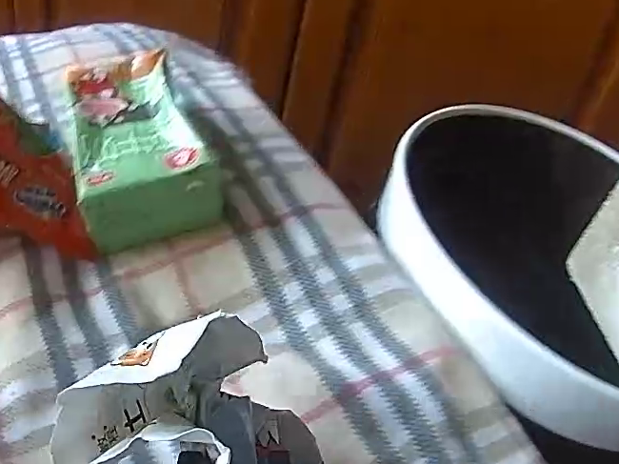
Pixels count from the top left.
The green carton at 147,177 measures 45 millimeters across.
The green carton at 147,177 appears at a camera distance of 194 millimeters.
